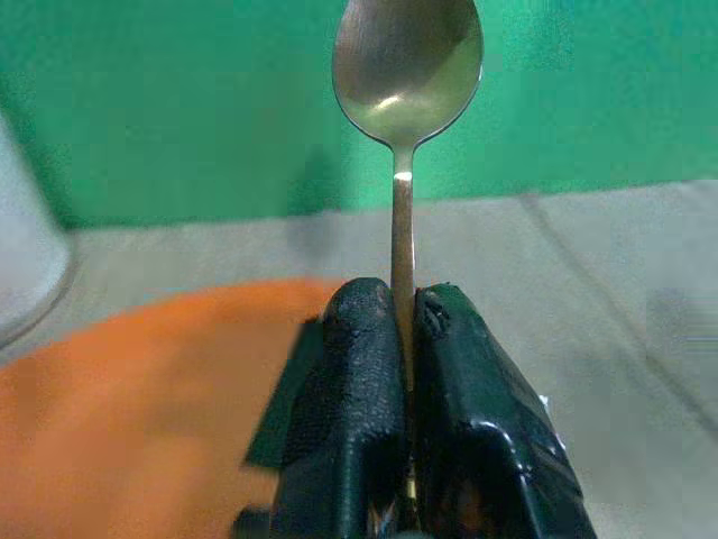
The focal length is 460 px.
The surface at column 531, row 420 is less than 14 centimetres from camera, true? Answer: Yes.
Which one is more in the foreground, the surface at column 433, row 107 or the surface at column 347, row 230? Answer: surface at column 433, row 107
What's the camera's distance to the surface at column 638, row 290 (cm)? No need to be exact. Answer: 30
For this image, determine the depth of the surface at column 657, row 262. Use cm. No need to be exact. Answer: 32
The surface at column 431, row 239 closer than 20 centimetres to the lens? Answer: No.
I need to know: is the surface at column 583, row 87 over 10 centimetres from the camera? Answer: Yes.
